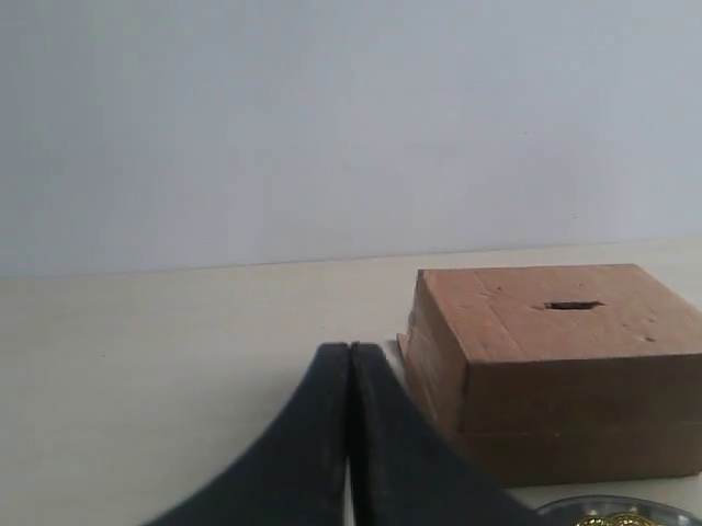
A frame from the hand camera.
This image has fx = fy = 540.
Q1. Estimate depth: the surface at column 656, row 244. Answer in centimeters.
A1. That's 78.5 centimeters.

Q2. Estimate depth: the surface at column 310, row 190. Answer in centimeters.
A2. That's 67.4 centimeters.

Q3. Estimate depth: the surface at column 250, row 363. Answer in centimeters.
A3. That's 50.6 centimeters.

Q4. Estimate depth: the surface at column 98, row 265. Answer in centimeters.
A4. That's 66.6 centimeters.

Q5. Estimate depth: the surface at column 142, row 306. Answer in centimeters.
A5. That's 60.1 centimeters.

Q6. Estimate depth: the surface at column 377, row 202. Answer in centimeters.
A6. That's 69.6 centimeters.

